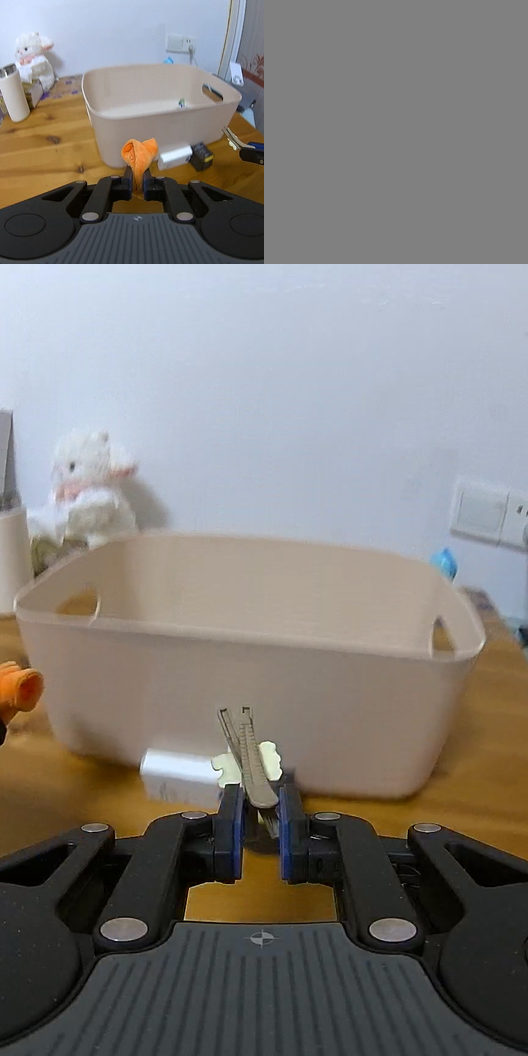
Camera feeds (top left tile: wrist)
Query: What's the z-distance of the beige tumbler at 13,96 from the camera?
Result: Somewhere near 0.328 m.
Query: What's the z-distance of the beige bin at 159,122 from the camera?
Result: Somewhere near 0.212 m.
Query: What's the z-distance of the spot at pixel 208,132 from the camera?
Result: Somewhere near 0.278 m.
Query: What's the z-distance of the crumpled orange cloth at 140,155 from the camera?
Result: Somewhere near 0.142 m.
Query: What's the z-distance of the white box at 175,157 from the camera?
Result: Somewhere near 0.262 m.
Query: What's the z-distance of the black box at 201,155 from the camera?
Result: Somewhere near 0.263 m.
